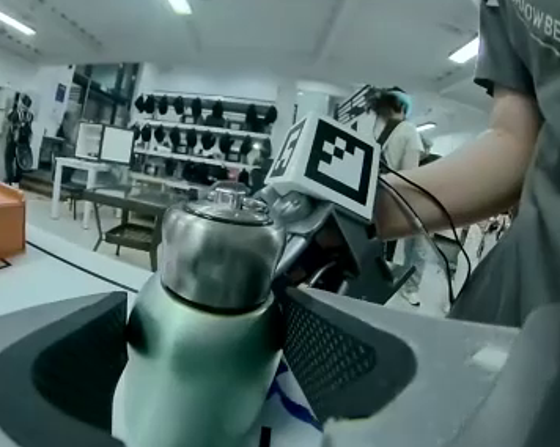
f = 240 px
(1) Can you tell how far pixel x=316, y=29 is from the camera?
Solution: Maybe 2.44 m.
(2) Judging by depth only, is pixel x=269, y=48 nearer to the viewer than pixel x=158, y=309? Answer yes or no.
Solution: no
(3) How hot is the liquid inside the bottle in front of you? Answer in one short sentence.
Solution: I can't tell the temperature of anything inside the bottle from a photo.
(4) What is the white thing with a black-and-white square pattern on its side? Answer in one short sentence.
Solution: It is a block with a visual tracking marker printed on it.
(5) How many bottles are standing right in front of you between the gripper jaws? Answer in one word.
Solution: One
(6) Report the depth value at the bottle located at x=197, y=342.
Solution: It's roughly 0.08 m from the lens.
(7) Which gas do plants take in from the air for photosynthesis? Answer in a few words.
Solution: Carbon dioxide
